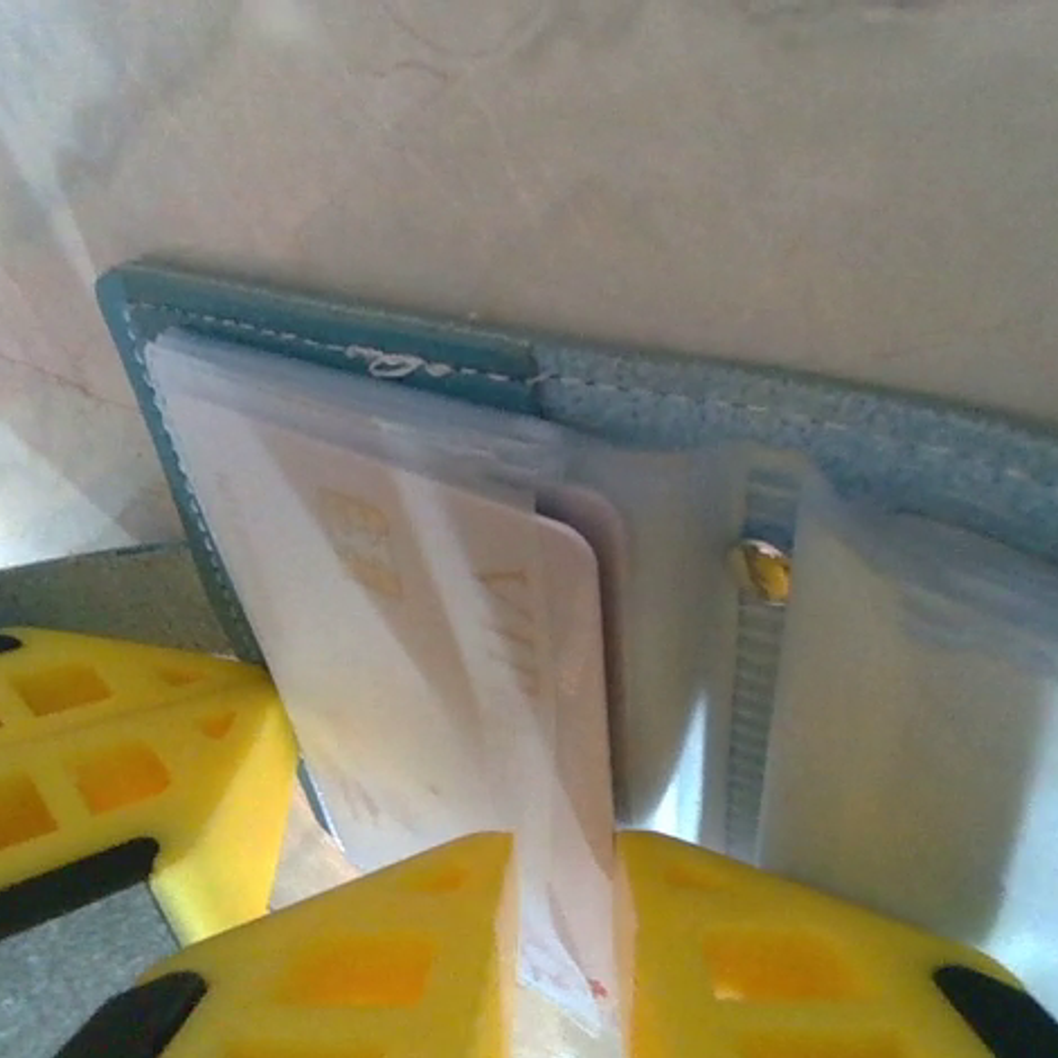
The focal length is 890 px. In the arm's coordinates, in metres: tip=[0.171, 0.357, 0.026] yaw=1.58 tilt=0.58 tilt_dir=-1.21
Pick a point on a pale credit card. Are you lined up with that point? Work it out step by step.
Pale credit card: pixel (489, 653)
Where the gripper would land: (578, 852)
Error right in the image ≈ -0.010 m
Error up in the image ≈ 0.025 m
Image right, in the arm's axes = (cos(yaw), sin(yaw)) = (cos(1.58), sin(1.58)) = (-0.009, 1.000)
Image up, in the arm's axes = (-sin(yaw), cos(yaw)) = (-1.000, -0.009)
Move = error right * image right + error up * image up = -0.010 * (-0.009, 1.000) + 0.025 * (-1.000, -0.009) = (-0.025, -0.010) m
New position = tip + move = (0.171, 0.357) + (-0.025, -0.010) = (0.146, 0.347) m
Length of the move = sqrt((-0.025)^2 + (-0.010)^2) = 0.027 m
Lined up (within 0.02 m)? 0.027 >= 0.02, so no
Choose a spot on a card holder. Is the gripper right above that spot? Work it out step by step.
Card holder: pixel (359, 338)
Where the gripper would land: (578, 852)
Error right in the image ≈ -0.027 m
Error up in the image ≈ 0.050 m
Image right, in the arm's axes = (cos(yaw), sin(yaw)) = (cos(1.58), sin(1.58)) = (-0.009, 1.000)
Image up, in the arm's axes = (-sin(yaw), cos(yaw)) = (-1.000, -0.009)
Move = error right * image right + error up * image up = -0.027 * (-0.009, 1.000) + 0.050 * (-1.000, -0.009) = (-0.050, -0.027) m
New position = tip + move = (0.171, 0.357) + (-0.050, -0.027) = (0.121, 0.330) m
Length of the move = sqrt((-0.050)^2 + (-0.027)^2) = 0.057 m
Lined up (within 0.02 m)? 0.057 >= 0.02, so no
